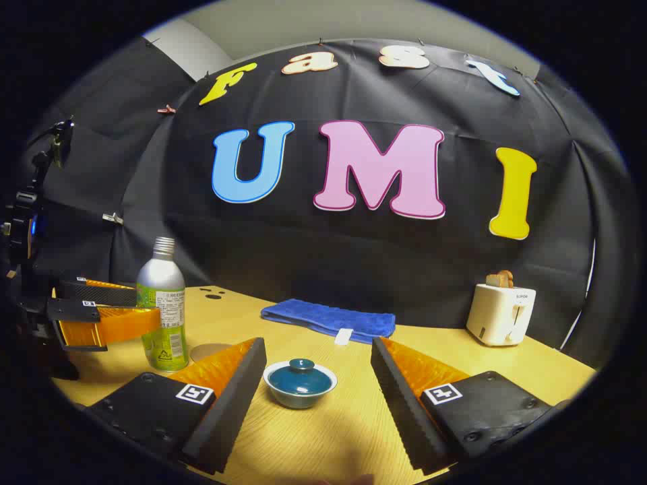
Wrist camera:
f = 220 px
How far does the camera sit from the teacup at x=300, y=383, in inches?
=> I'd say 7.1 inches.
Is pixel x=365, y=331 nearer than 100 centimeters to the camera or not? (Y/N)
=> Y.
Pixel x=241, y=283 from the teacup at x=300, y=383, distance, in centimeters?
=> ~61.5 centimeters
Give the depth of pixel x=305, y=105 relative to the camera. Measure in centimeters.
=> Depth: 61.5 centimeters.
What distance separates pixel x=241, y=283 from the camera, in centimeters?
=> Looks like 73.1 centimeters.
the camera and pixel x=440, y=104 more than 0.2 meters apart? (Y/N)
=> Y.
